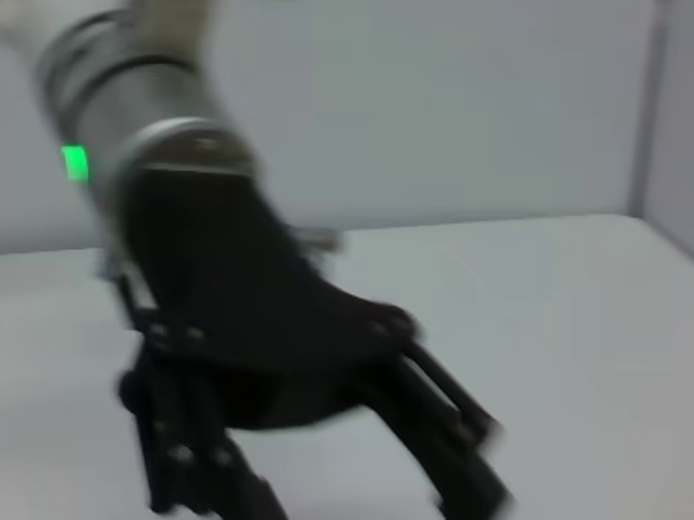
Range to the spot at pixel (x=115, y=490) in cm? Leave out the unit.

55.8

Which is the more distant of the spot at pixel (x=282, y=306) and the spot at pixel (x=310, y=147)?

spot at pixel (x=310, y=147)

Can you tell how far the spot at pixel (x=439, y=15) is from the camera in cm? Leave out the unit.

82.3

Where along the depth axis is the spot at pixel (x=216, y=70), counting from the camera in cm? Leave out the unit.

81.5

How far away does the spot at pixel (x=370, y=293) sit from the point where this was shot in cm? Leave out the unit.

77.0

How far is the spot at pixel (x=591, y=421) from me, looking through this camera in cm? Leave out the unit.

62.7

